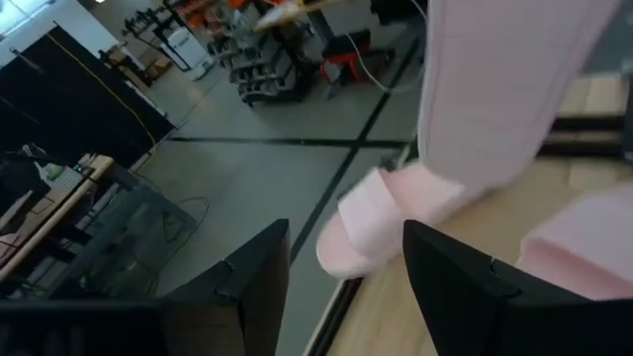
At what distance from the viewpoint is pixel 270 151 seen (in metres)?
2.783

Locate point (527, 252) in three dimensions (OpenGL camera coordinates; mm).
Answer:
(176, -61, -268)

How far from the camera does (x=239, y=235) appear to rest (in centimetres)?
224.6

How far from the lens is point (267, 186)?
2462mm

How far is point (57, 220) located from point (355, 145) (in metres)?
1.897

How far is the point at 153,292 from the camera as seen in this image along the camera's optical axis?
2.357m

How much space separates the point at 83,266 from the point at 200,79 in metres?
4.150

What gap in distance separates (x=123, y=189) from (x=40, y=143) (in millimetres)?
1669

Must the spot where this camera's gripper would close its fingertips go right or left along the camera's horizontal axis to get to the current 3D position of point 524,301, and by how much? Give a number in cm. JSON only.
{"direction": "right", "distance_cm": 2.7}

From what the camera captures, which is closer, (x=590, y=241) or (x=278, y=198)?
(x=590, y=241)

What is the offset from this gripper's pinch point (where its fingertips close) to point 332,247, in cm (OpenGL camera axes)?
(0.7, -6.1, -27.6)

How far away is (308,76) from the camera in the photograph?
3191 millimetres

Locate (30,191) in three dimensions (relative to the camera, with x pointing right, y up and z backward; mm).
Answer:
(-1864, -68, -2047)

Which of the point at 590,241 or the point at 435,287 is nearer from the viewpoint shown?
the point at 435,287

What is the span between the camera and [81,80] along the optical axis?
3.571m

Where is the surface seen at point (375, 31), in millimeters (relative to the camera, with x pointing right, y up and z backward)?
(486, 1285, -2736)

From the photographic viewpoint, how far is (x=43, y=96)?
331.7 centimetres

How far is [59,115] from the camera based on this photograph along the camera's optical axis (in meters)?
3.430

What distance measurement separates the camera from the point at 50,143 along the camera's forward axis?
337.1 centimetres

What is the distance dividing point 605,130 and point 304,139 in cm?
222.2

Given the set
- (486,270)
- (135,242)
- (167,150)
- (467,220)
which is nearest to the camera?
(486,270)

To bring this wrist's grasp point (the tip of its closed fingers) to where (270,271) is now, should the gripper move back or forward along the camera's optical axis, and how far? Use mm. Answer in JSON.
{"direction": "back", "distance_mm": 32}

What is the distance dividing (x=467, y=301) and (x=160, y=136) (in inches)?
186.60

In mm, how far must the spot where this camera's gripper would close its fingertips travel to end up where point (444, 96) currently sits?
141

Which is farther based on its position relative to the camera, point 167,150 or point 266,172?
point 167,150

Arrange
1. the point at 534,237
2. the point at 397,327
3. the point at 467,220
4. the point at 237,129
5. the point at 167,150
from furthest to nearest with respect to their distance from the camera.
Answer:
the point at 167,150, the point at 237,129, the point at 397,327, the point at 467,220, the point at 534,237

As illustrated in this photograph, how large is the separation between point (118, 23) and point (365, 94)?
439.6 cm
